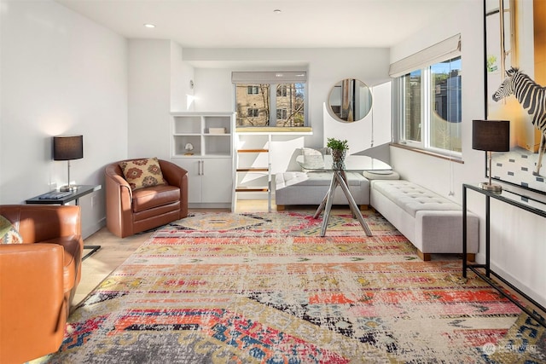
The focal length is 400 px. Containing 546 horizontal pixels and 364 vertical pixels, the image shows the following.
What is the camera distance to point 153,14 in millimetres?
4395

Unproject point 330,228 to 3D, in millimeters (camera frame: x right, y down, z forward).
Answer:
(705, 575, 4840)

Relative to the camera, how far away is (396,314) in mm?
2645

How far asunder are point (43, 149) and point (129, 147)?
2.15 meters

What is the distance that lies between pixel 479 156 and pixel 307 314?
2.19m

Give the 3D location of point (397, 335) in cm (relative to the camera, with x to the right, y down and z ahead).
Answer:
(75, 92, 238)

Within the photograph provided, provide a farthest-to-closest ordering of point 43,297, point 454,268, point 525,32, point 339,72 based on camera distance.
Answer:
1. point 339,72
2. point 454,268
3. point 525,32
4. point 43,297

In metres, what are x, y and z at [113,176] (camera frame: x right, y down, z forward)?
(-1.84, -0.06, 4.56)

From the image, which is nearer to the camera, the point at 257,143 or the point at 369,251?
the point at 369,251

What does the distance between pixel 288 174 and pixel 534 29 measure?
4015 millimetres

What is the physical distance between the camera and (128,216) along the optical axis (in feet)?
14.7

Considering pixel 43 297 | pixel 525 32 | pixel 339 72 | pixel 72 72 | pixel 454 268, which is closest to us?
pixel 43 297

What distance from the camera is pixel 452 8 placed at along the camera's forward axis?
13.5ft

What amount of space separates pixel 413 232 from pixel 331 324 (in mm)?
1755

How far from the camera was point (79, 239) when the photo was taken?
2.96 meters

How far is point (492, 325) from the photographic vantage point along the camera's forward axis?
2484 mm

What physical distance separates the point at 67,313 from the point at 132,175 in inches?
105

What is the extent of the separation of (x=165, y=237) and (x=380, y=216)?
2.88 metres

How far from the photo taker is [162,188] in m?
5.05

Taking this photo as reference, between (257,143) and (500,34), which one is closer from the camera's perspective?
(500,34)

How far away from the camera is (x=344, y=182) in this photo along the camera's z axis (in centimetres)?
492

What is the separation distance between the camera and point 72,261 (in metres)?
2.60

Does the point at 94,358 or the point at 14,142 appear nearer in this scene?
the point at 94,358
